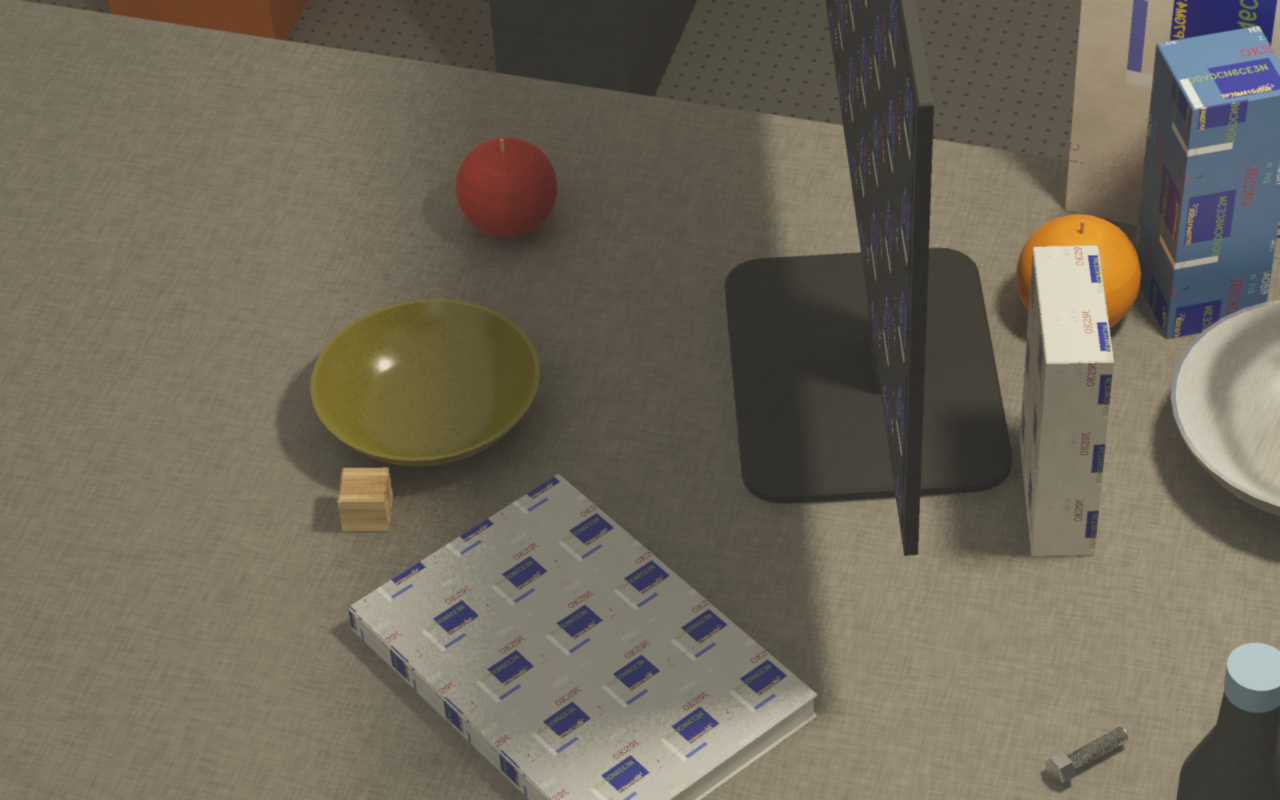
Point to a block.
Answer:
(365, 499)

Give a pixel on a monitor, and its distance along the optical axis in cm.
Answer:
(825, 321), 193.5 cm

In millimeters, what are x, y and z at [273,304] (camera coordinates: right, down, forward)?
(-247, -64, 1985)

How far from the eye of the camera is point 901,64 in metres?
1.476

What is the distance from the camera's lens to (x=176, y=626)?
5.861 feet

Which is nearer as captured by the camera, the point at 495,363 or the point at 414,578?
the point at 414,578

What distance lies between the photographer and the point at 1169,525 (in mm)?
1809

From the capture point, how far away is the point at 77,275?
2014 mm

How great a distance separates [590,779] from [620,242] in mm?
474

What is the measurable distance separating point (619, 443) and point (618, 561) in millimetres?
121

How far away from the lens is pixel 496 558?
5.862 feet

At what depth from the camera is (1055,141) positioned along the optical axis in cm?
314.1

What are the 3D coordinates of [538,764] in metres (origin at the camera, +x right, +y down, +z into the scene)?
(-0.058, 0.207, 1.675)

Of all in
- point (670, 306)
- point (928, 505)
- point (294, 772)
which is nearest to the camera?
point (294, 772)

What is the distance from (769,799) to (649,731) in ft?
0.258

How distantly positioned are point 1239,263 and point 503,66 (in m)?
1.369

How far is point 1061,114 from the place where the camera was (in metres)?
3.172

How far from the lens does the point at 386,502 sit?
1.823 meters

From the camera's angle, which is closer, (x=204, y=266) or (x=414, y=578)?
(x=414, y=578)
